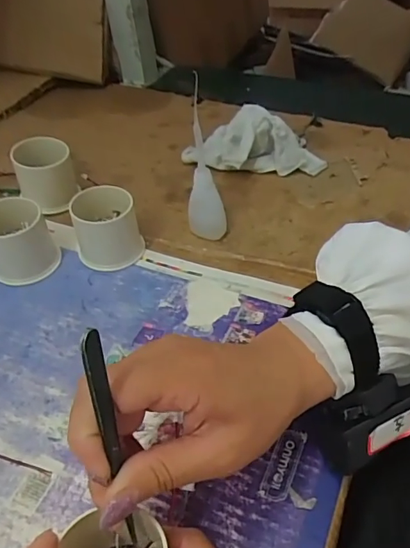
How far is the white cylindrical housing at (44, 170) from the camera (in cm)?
44.4
